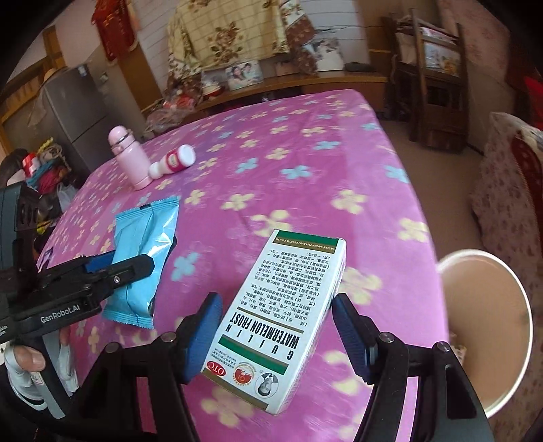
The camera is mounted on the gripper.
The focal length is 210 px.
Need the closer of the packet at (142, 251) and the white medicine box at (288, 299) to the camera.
The white medicine box is closer.

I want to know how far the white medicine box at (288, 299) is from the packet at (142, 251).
130 millimetres or so.

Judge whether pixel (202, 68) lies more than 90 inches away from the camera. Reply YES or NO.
NO.

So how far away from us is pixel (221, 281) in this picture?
I'd say 206 millimetres.

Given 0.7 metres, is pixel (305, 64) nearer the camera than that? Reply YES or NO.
NO.

